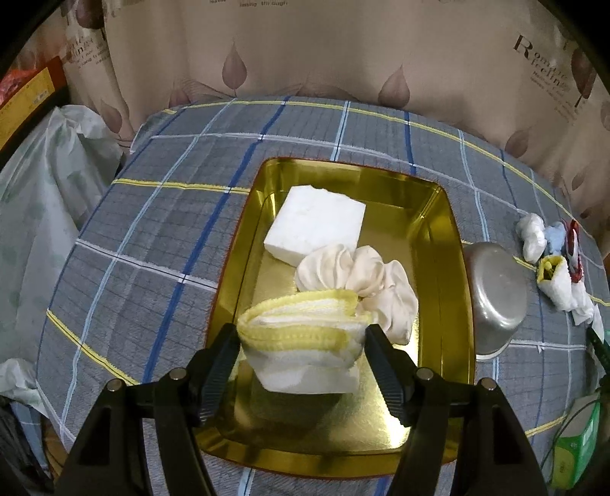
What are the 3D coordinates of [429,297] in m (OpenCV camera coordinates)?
(0.113, 0.030, 0.182)

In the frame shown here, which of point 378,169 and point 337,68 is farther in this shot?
point 337,68

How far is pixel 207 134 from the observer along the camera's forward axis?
292 millimetres

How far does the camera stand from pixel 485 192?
254 mm

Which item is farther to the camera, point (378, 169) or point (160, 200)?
point (160, 200)

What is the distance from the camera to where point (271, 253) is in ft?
0.62

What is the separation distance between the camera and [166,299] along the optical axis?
0.18 metres

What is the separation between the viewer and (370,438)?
0.13 m

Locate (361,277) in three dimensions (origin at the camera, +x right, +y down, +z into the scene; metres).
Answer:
(0.040, 0.010, 0.153)

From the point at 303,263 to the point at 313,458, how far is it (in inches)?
5.76

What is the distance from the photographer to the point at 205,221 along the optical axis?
8.62 inches

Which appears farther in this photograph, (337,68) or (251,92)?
(251,92)

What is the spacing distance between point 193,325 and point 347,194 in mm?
185

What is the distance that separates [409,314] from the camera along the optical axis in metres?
0.14

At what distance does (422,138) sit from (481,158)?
0.12 meters

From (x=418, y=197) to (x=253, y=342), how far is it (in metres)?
0.20

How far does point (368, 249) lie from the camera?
161 mm
